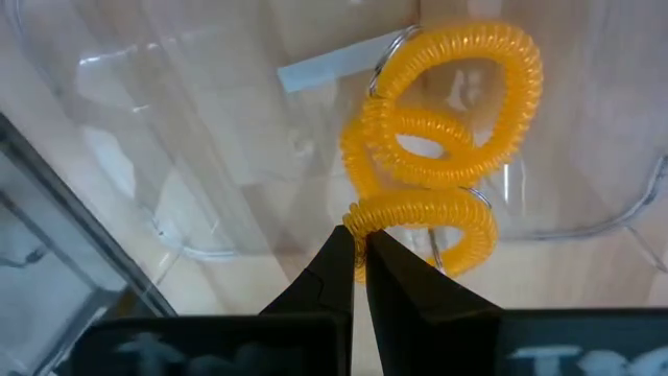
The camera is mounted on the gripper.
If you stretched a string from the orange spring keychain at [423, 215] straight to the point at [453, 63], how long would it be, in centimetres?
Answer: 5.0 cm
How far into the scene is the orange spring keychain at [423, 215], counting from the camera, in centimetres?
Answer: 10.2 cm
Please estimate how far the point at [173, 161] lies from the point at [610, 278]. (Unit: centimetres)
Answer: 20.8 cm
